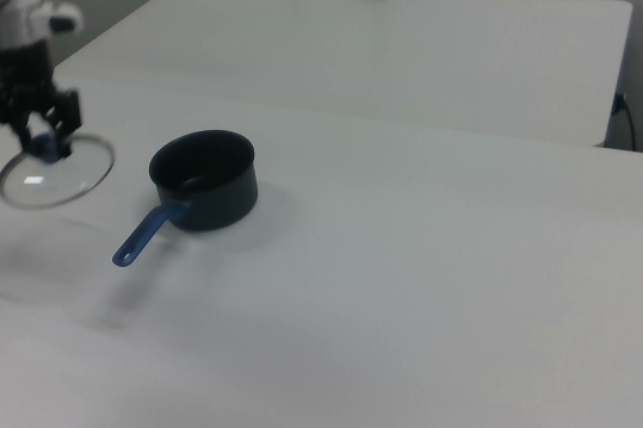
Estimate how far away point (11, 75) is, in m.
0.951
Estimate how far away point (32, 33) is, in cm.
93.5
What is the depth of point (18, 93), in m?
0.997
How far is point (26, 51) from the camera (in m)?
0.947
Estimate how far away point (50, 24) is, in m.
0.942
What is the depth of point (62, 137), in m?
1.009
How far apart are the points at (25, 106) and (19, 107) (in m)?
0.009
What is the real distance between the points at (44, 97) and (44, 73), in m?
0.033
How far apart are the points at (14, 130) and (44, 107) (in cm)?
7.6
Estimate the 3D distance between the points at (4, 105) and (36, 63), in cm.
11.6
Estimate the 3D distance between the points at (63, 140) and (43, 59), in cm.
11.8
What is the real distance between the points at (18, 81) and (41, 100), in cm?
4.4
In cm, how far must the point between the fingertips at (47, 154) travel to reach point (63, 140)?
5.5
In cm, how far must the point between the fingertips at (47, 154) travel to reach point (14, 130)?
5.6
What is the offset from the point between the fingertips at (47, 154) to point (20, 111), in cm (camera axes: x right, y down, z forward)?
-2.6, -6.1, -3.6
